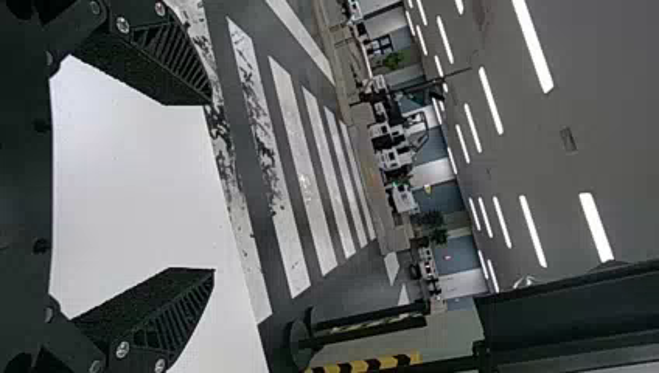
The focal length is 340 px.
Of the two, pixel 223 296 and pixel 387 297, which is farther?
pixel 387 297

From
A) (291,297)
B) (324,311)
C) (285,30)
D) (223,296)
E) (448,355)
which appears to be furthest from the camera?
(285,30)

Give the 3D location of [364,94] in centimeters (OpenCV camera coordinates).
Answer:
(65.9, -203.0, 752.2)

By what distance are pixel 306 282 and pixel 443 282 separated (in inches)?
526.70

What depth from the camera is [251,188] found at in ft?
7.587

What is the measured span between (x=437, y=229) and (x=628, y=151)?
1249.8cm

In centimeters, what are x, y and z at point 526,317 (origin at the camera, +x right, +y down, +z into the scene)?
(75.3, 52.3, 131.8)

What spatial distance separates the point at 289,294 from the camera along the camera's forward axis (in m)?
2.424

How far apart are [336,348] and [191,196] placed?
2363 mm

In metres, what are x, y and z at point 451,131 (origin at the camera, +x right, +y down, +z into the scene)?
(4.165, -1.921, 12.040)

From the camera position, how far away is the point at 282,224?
2.635m

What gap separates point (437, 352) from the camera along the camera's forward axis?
6.819 ft

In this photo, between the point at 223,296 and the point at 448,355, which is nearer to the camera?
the point at 223,296

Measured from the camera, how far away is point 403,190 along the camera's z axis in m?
9.328

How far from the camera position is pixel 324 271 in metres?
3.211

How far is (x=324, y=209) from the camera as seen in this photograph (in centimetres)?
379.2

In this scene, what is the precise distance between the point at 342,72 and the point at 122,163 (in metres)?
7.581

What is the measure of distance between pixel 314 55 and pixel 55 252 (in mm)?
5769

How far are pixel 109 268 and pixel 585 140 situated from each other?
3.996 meters

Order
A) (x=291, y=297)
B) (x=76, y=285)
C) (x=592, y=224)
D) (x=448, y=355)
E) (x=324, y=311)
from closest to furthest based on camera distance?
(x=76, y=285)
(x=448, y=355)
(x=291, y=297)
(x=324, y=311)
(x=592, y=224)

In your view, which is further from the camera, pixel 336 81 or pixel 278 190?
pixel 336 81

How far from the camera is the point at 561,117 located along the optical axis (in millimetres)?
3629

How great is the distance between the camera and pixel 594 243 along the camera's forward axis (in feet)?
12.121
